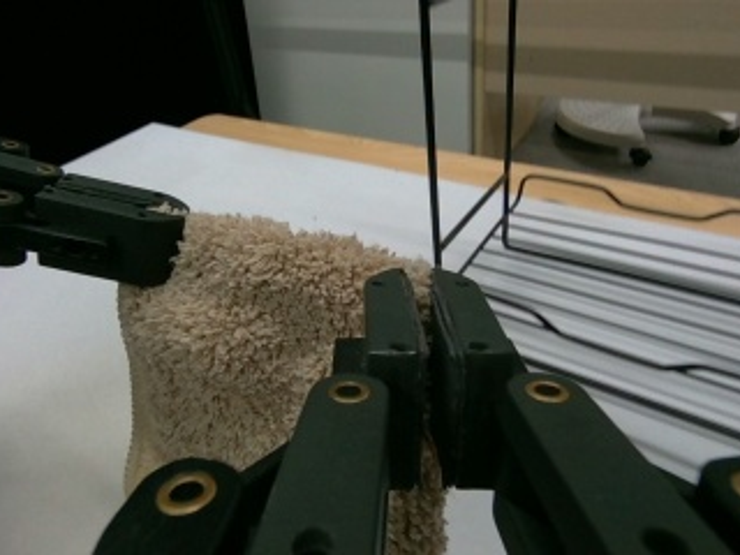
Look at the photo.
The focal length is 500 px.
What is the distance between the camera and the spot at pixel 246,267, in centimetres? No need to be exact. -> About 13 cm.
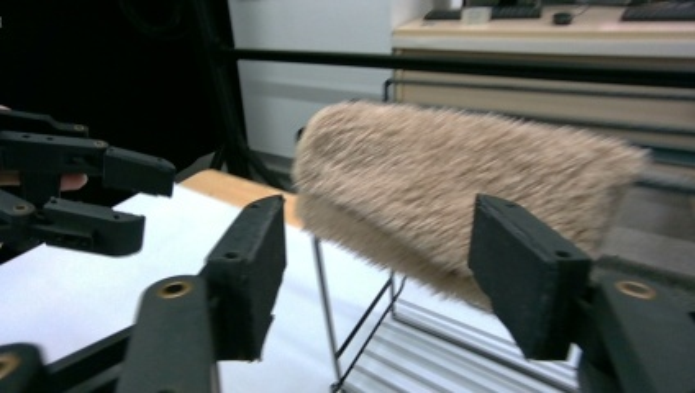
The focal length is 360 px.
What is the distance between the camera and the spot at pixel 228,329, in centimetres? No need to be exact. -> About 7 cm.
